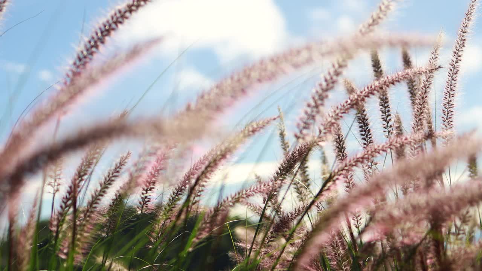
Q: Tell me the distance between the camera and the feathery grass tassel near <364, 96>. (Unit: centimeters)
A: 83.2
